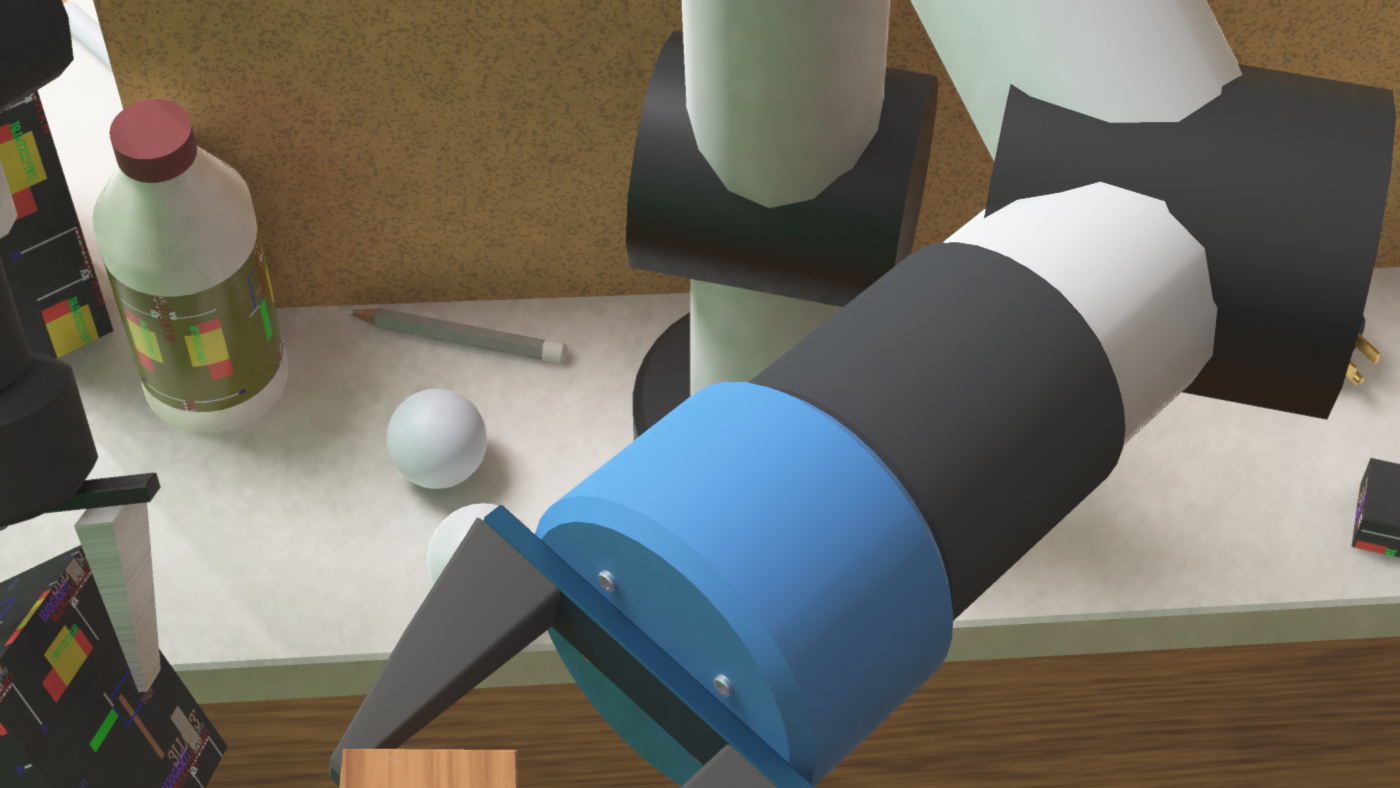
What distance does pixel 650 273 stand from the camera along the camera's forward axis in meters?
1.021

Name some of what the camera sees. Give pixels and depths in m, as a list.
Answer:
- bottle (188, 274): 0.908 m

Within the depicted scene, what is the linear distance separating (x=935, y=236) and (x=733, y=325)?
0.541ft

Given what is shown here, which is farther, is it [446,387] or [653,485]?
[446,387]

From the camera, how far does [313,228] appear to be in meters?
0.988

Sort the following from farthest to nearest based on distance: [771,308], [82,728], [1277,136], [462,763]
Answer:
[771,308]
[82,728]
[1277,136]
[462,763]

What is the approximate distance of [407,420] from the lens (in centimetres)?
94.7

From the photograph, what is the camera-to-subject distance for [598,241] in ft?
3.290

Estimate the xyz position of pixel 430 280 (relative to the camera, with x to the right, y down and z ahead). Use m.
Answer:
(-0.114, -0.048, 1.018)

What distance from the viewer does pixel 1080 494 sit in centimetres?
56.5

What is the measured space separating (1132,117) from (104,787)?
39.4 centimetres

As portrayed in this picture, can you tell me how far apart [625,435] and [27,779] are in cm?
32.0

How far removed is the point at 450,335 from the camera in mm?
1011

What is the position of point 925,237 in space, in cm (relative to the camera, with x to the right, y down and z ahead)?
(9.4, -6.5, 101.1)

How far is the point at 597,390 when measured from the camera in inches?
39.46

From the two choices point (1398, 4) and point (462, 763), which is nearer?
point (462, 763)

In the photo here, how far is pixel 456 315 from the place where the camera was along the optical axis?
102.6 cm

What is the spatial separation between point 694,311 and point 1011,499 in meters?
0.375
